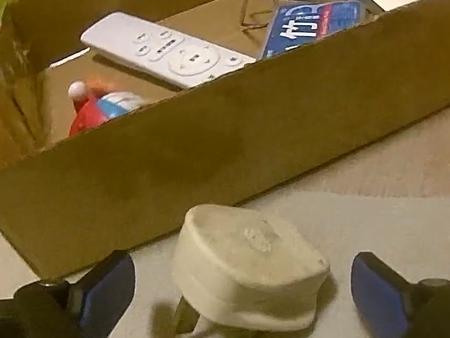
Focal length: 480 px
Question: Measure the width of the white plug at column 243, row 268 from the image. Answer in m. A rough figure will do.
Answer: 0.05

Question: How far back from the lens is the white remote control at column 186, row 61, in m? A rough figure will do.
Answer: 0.28

